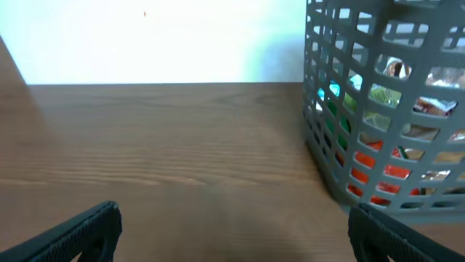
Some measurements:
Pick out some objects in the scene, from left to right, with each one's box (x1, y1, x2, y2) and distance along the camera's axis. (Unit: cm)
1. gray plastic basket: [304, 0, 465, 221]; 17.1 cm
2. red plastic package: [348, 141, 419, 205]; 22.1 cm

